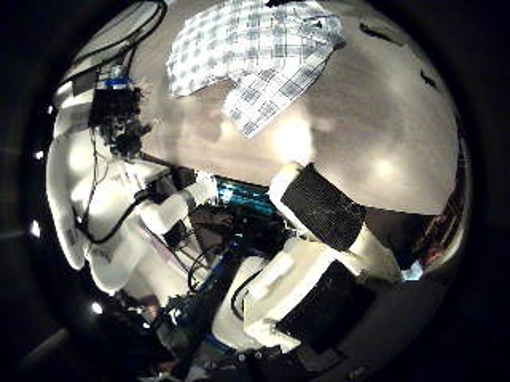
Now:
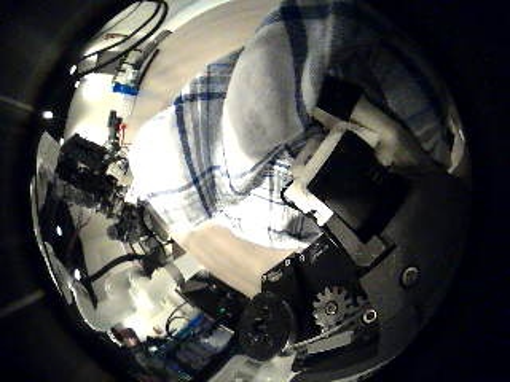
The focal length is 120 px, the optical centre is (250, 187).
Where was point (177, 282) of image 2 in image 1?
[189, 204]
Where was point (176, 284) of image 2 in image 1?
[187, 206]
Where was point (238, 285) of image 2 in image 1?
[239, 171]
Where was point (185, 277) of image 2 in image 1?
[195, 198]
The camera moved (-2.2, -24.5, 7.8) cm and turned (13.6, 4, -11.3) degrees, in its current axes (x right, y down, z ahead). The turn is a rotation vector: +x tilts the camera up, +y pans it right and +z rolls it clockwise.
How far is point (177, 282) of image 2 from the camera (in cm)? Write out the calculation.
Same point in image 1: (189, 204)
Lens distortion: too large to triangulate
Estimated depth ≈ 32.0 cm
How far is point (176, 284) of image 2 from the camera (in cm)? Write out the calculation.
Same point in image 1: (187, 206)
Lens distortion: too large to triangulate
Estimated depth ≈ 31.1 cm
